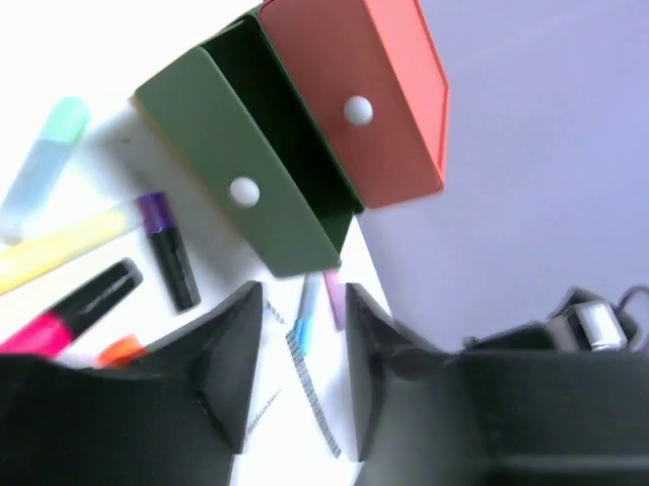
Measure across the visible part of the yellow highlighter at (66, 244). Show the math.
True span ~ 2.2 cm
Edge pixels: (59, 229), (73, 259)
Apparent span = sqrt((73 - 59)**2 + (259 - 229)**2) = 33 px
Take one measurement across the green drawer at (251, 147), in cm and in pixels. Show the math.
True span ~ 18.0 cm
Edge pixels: (190, 51), (327, 267)
Apparent span = sqrt((327 - 190)**2 + (267 - 51)**2) = 256 px
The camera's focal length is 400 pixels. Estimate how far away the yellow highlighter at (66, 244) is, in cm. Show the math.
Distance from the camera = focal length * true span / apparent span = 400 * 2.2 / 33 = 26.7 cm
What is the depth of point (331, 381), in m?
0.516
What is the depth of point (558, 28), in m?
0.533
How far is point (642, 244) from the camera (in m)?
0.577
